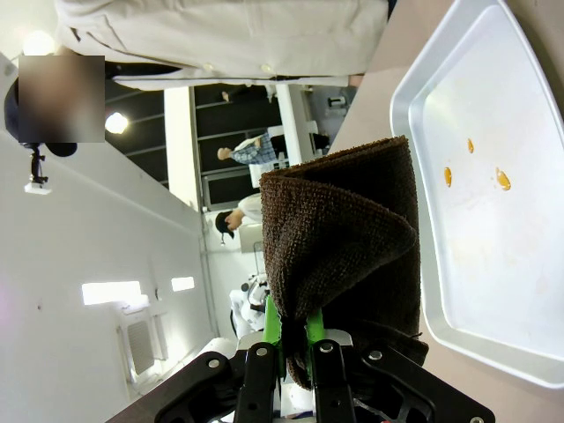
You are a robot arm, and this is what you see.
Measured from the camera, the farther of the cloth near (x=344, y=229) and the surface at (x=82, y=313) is the surface at (x=82, y=313).
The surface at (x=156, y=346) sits 311 cm from the camera.
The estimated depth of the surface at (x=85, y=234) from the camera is 227 cm.
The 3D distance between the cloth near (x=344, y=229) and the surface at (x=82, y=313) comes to 251 cm.
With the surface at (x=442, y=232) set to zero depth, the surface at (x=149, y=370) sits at 240 cm.
